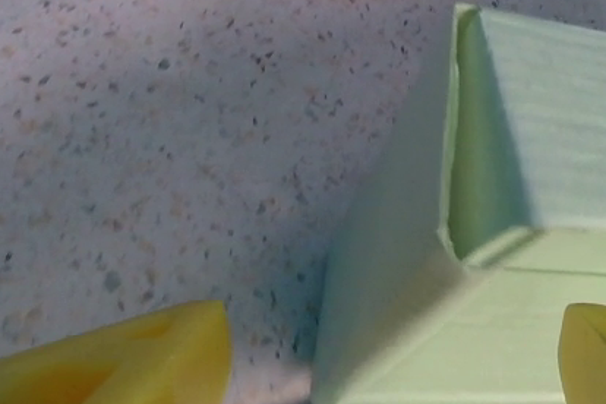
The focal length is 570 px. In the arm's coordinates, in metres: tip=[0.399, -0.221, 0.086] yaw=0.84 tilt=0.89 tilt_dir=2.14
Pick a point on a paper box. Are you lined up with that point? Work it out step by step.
Paper box: pixel (567, 164)
Spot straight below the gripper: (394, 333)
Offset right in the picture ≈ 0.010 m
Offset up in the picture ≈ 0.019 m
Picture right, in the arm's axes = (cos(yaw), sin(yaw)) = (cos(0.84), sin(0.84)) = (0.667, 0.745)
Picture up, in the arm's axes = (-sin(yaw), cos(yaw)) = (-0.745, 0.667)
Move = offset right × picture right + offset up × picture up = 0.010 × (0.667, 0.745) + 0.019 × (-0.745, 0.667) = (-0.007, 0.020) m
New position = tip + move = (0.399, -0.221) + (-0.007, 0.020) = (0.392, -0.201) m
Distance to move = √((-0.007)² + 0.020²) = 0.021 m
Lined up (within 0.02 m)? 0.021 ≥ 0.02, so no
